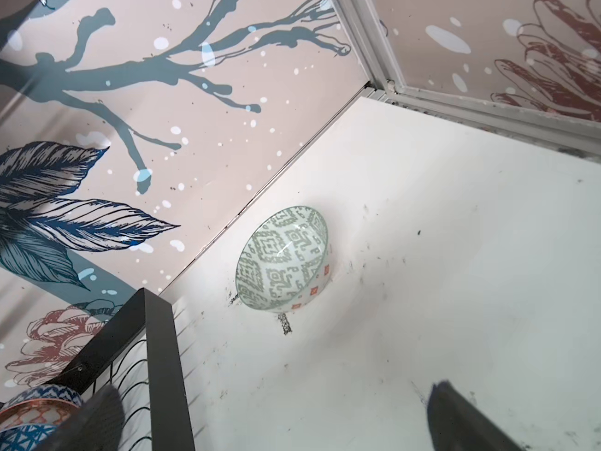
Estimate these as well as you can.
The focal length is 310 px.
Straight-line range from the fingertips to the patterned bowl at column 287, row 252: 0.290 m.
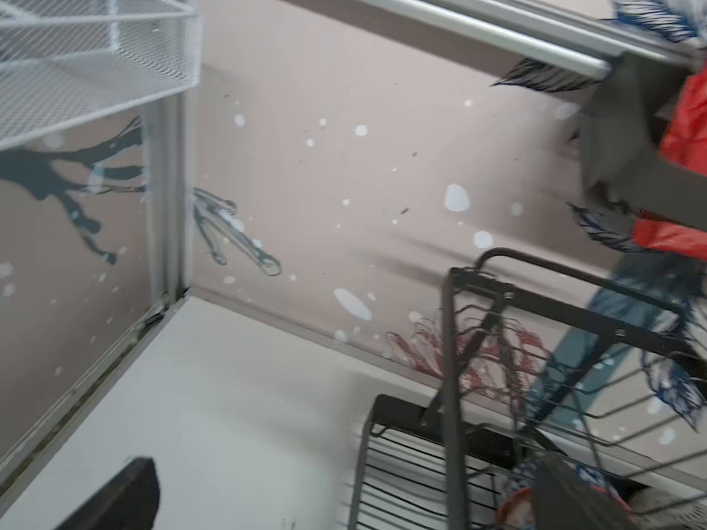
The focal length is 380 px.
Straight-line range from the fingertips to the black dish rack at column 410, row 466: 0.398 m.
